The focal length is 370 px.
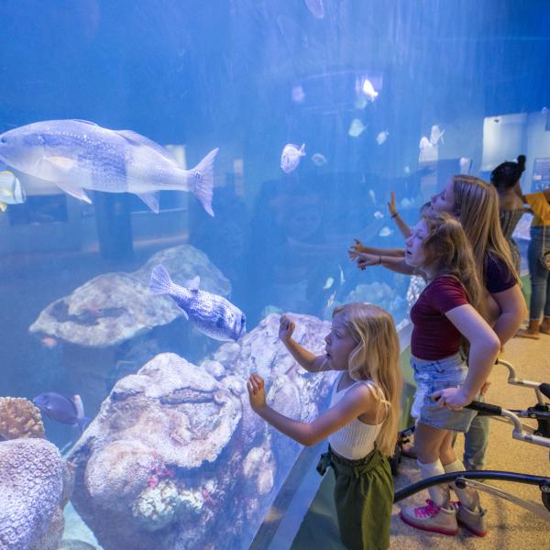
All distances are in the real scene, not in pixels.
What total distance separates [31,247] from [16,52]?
6.58 ft

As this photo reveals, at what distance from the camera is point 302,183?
10.2 meters

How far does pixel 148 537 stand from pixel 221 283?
237 inches

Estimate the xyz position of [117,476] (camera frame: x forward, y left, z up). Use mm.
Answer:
(2775, 1172, -1500)

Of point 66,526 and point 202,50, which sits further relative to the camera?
point 202,50

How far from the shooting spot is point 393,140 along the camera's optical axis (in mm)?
11984

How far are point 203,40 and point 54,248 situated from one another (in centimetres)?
593

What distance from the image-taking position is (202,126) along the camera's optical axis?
6.79m

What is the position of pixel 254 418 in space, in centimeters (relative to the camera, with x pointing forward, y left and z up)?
(424, 23, -163)

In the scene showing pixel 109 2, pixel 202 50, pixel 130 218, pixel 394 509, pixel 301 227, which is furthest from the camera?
pixel 301 227

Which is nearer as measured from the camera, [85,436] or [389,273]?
[85,436]

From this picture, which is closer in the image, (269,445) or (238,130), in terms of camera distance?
(269,445)

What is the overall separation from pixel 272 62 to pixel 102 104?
372 centimetres

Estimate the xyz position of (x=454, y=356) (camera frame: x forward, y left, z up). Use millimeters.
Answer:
(1872, -901, -408)

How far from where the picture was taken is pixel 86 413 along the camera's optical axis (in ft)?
17.0

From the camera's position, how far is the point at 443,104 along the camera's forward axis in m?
9.01

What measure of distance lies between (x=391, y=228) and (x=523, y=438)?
11.1 metres

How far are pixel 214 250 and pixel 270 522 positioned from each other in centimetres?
790

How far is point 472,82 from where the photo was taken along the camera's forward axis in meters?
8.68

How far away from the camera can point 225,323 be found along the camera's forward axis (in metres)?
2.37

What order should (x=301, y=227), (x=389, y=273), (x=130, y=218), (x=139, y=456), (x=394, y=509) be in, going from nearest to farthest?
(x=394, y=509) < (x=139, y=456) < (x=130, y=218) < (x=301, y=227) < (x=389, y=273)

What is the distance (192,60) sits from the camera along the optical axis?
26.1ft

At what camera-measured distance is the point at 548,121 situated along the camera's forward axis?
9.45m
